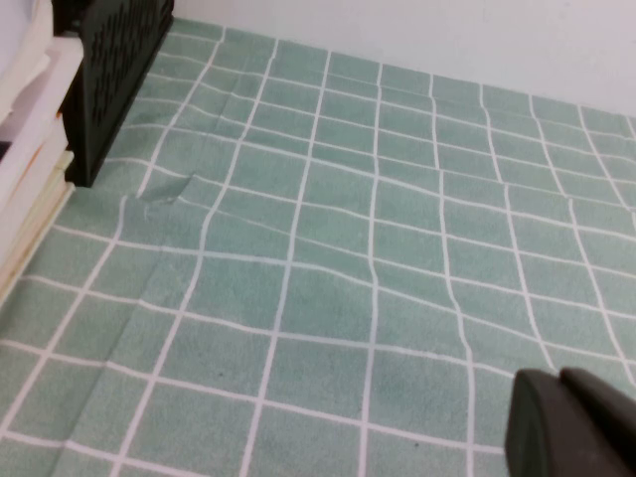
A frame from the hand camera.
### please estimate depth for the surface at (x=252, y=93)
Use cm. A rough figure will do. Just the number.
45

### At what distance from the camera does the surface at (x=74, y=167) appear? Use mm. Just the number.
326

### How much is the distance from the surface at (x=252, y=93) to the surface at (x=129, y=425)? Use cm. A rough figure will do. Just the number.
28

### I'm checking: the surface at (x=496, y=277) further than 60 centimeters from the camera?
no

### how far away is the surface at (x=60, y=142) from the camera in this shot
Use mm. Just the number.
297

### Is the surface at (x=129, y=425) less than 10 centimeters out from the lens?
no

